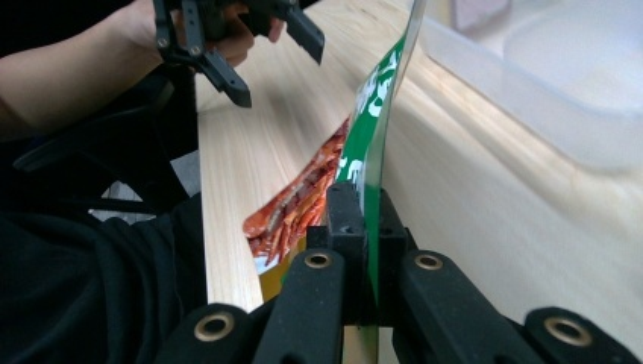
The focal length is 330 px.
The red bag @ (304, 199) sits 10.0 in from the camera.
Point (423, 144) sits 9.9 in from the camera.
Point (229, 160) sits 13.4 in from the camera.
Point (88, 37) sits 13.4 in from the camera.
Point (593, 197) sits 7.1 in from the camera.
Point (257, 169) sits 12.3 in from the camera.
